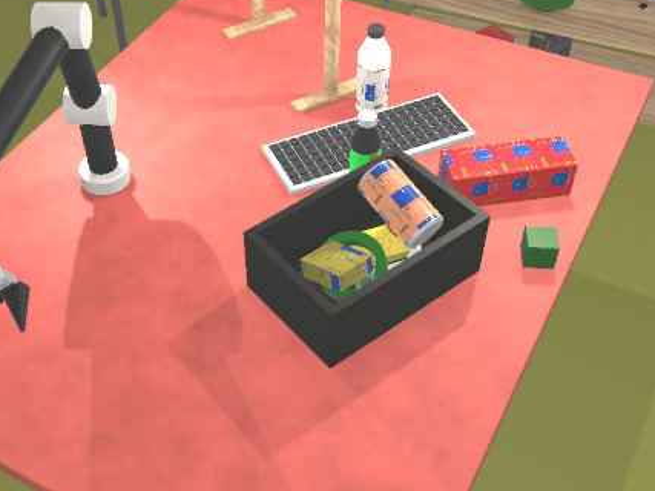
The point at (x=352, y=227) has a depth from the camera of 1.49 meters.
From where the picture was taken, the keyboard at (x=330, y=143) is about 1.62 meters away.
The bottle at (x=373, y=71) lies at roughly 1.63 meters from the camera.
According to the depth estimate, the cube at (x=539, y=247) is 1.42 meters from the camera.
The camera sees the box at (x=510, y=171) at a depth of 1.50 meters.
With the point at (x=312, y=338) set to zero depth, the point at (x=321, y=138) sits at 0.32 meters.
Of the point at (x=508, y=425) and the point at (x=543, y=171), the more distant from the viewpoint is the point at (x=508, y=425).
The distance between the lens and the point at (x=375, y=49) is 1.61 meters.
